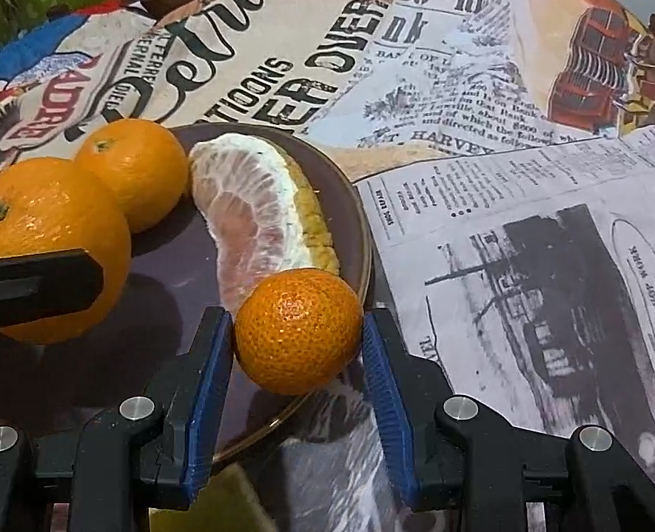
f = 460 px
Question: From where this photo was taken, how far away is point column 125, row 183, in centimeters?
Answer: Close to 18.8 cm.

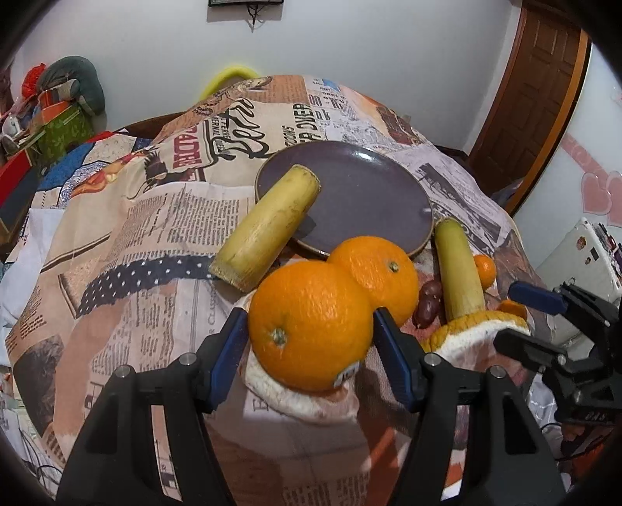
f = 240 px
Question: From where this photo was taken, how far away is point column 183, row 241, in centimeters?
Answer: Close to 17.6 cm.

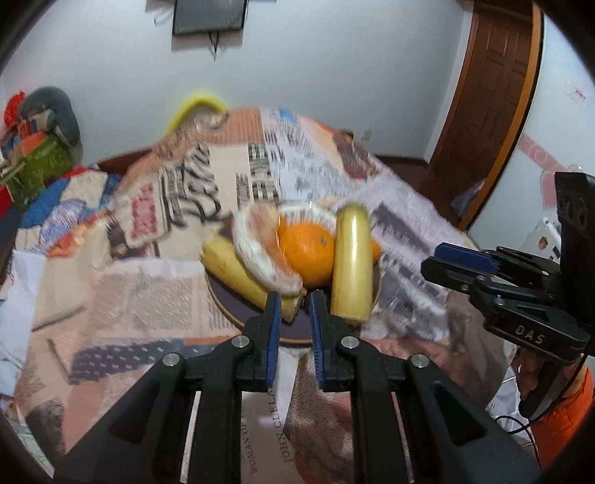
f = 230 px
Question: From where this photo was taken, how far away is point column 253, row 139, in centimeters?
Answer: Close to 49.3 cm.

